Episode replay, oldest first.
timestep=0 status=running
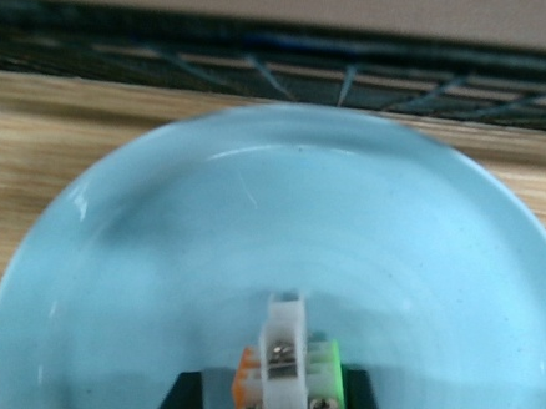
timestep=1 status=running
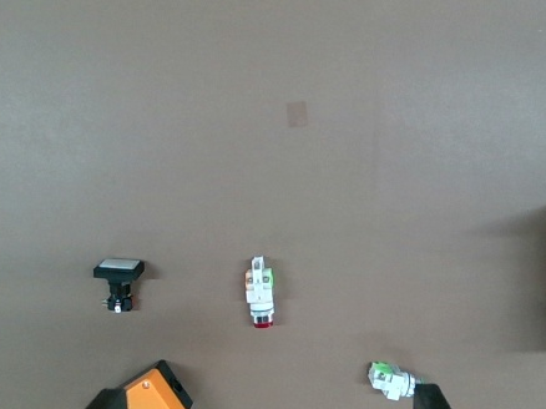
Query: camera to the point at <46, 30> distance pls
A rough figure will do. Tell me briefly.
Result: 59 centimeters or so.
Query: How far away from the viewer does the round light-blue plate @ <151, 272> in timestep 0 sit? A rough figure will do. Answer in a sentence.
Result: The round light-blue plate @ <151, 272> in timestep 0 sits about 16 centimeters away.
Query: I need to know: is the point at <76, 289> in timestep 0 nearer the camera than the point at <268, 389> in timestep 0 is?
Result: No
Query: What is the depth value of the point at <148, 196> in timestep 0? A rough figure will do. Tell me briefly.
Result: About 15 centimeters.
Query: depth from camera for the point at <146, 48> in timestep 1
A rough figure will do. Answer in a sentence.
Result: The point at <146, 48> in timestep 1 sits about 59 centimeters away.
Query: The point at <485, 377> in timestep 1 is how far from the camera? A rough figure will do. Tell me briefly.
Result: Somewhere near 59 centimeters.
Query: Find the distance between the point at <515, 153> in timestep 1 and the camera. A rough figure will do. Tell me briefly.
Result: Somewhere near 57 centimeters.
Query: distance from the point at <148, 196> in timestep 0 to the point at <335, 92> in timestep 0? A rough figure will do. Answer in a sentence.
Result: It comes to 7 centimeters.
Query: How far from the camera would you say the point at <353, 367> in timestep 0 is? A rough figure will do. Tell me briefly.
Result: 16 centimeters from the camera.
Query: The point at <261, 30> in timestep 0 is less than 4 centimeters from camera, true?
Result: No
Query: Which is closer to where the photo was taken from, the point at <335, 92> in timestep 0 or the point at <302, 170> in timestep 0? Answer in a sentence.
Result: The point at <335, 92> in timestep 0 is nearer.
